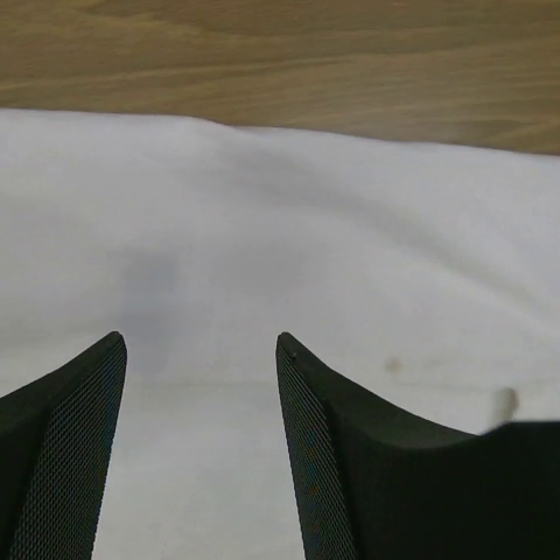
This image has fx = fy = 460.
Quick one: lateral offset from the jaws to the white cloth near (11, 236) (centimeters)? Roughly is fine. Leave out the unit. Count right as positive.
-9

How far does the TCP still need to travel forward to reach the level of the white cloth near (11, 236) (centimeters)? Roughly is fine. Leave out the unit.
7

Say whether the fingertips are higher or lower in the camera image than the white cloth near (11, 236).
lower

